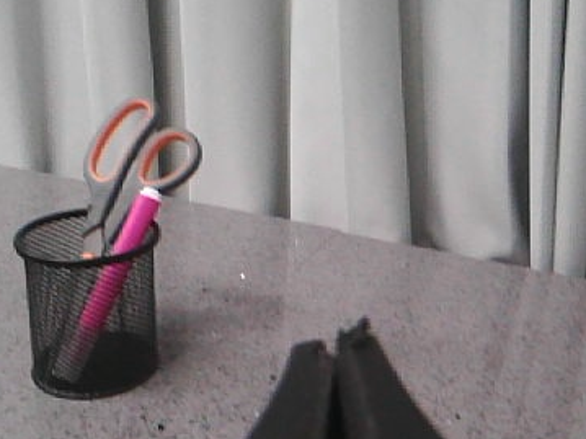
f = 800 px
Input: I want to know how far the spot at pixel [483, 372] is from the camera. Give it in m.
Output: Its depth is about 0.557 metres.
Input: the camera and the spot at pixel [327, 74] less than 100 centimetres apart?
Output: Yes
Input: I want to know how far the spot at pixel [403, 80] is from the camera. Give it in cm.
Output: About 75.0 centimetres.
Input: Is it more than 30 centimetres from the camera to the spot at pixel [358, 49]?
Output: Yes
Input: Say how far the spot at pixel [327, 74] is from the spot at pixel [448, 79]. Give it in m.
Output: Estimated: 0.115 metres.
